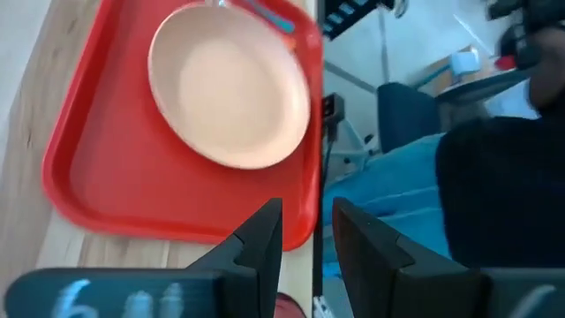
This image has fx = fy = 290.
Prompt: What is the depth value of point <384, 34>, in mm?
Response: 2722

Prompt: Which has the lower depth value, point <145, 216> or point <464, 283>?
Response: point <464, 283>

Prompt: How far does point <104, 114> lie from the point of view of this shot, in mm?
Response: 332

Prompt: please estimate depth for point <350, 78>
I need it in mm.
Response: 2246

Prompt: Would point <145, 129> be more than 200 mm from the camera in this shot? Yes or no?
Response: Yes

Prompt: What's the distance from my viewpoint to point <200, 56>, in mm?
Response: 421

